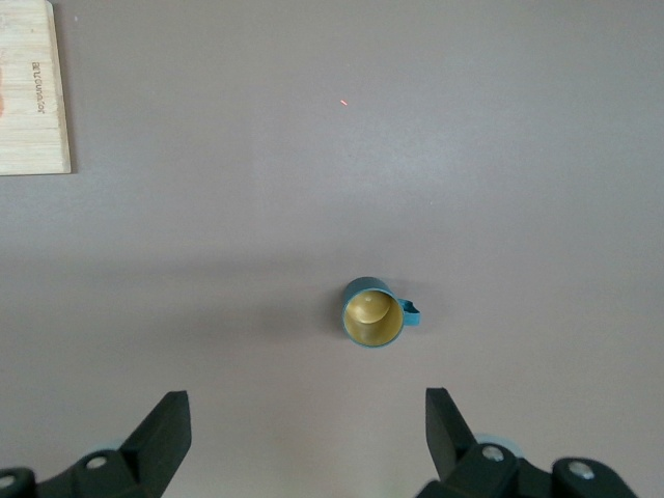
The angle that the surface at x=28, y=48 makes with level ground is 4 degrees.
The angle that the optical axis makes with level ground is 82 degrees.
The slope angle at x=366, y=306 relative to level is 1 degree.
